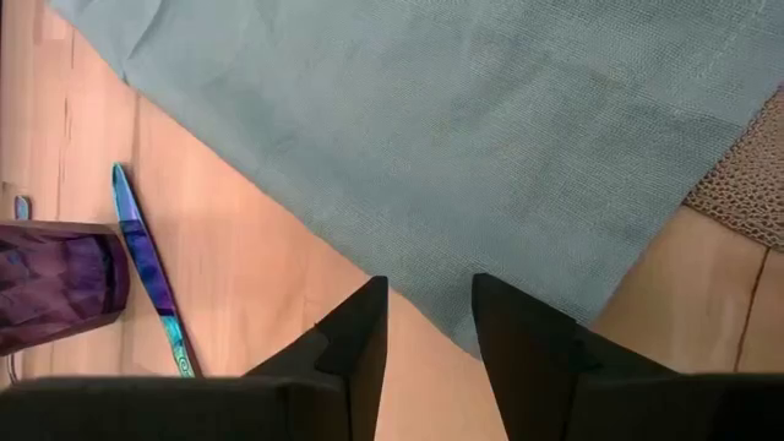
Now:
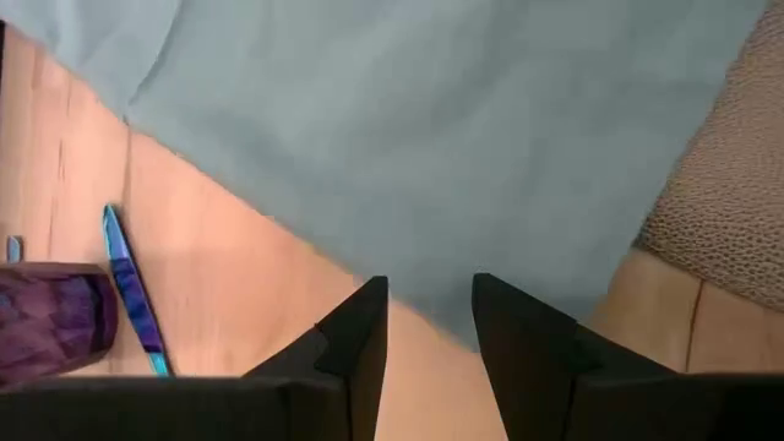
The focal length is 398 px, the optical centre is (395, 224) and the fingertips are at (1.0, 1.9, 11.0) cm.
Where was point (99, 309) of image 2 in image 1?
[110, 271]
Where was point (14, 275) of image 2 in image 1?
[22, 233]
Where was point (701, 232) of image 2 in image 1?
[772, 195]
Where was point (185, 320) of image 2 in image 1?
[198, 284]
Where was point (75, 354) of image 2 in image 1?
[87, 315]
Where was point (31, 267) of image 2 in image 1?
[40, 226]
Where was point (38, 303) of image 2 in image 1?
[48, 262]
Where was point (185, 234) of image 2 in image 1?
[195, 200]
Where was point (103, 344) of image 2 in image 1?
[115, 306]
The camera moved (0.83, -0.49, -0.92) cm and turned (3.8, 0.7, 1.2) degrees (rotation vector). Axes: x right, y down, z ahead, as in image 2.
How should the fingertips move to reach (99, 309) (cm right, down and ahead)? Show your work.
Same point in image 1: (110, 271)
Lens distortion: small
With the camera's turn undone = (110, 271) rotated by (-3.8, -0.7, -1.2) degrees = (101, 305)
Shift in y = 305 - 309 = -4 px, too small to triangulate
Depth ~ 23.3 cm
Right of the camera ~ -17.5 cm
Down from the camera ~ 5.1 cm
Offset = (right, down, depth) - fingertips = (-17.5, 5.1, 23.3) - (1.0, 1.9, 11.0) = (-18.5, 3.2, 12.3) cm
Between the fingers? no
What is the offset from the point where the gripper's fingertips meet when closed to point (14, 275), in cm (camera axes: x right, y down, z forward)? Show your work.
Same point in image 1: (22, 233)
Lens distortion: small
With the camera's turn undone = (22, 233) rotated by (-3.8, -0.7, -1.2) degrees = (12, 268)
Shift in y = 268 - 275 = -7 px, too small to triangulate
Depth ~ 20.9 cm
Right of the camera ~ -20.3 cm
Down from the camera ~ 2.7 cm
Offset = (right, down, depth) - fingertips = (-20.3, 2.7, 20.9) - (1.0, 1.9, 11.0) = (-21.3, 0.8, 9.9) cm
Between the fingers? no
